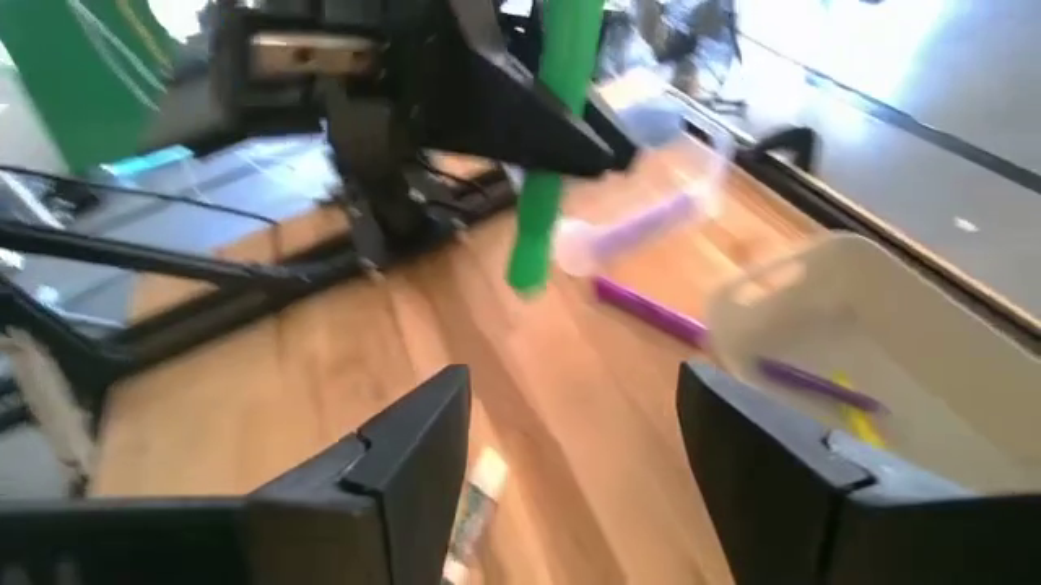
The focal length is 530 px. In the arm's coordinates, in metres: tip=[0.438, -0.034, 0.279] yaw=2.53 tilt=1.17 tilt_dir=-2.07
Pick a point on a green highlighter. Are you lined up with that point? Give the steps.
Green highlighter: at (532, 275)
Where the gripper would land, going straight down: below the picture
Error right in the picture ≈ -0.023 m
Error up in the picture ≈ 0.087 m
Picture right, in the arm's axes = (cos(yaw), sin(yaw)) = (cos(2.53), sin(2.53)) = (-0.819, 0.574)
Picture up, in the arm's axes = (-sin(yaw), cos(yaw)) = (-0.574, -0.819)
Move = error right × picture right + error up × picture up = -0.023 × (-0.819, 0.574) + 0.087 × (-0.574, -0.819) = (-0.031, -0.084) m
New position = tip + move = (0.438, -0.034) + (-0.031, -0.084) = (0.407, -0.118) m
Distance to move = √((-0.031)² + (-0.084)²) = 0.090 m
Lined up (within 0.02 m)? 0.090 ≥ 0.02, so no
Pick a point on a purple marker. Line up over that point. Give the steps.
Purple marker: at (783, 372)
Where the gripper would land, going straight down: below the picture
Error right in the picture ≈ 0.113 m
Error up in the picture ≈ 0.177 m
Picture right, in the arm's axes = (cos(yaw), sin(yaw)) = (cos(2.53), sin(2.53)) = (-0.819, 0.574)
Picture up, in the arm's axes = (-sin(yaw), cos(yaw)) = (-0.574, -0.819)
Move = error right × picture right + error up × picture up = 0.113 × (-0.819, 0.574) + 0.177 × (-0.574, -0.819) = (-0.194, -0.080) m
New position = tip + move = (0.438, -0.034) + (-0.194, -0.080) = (0.244, -0.114) m
Distance to move = √((-0.194)² + (-0.080)²) = 0.210 m
Already lined up (within 0.02 m)? 0.210 ≥ 0.02, so no
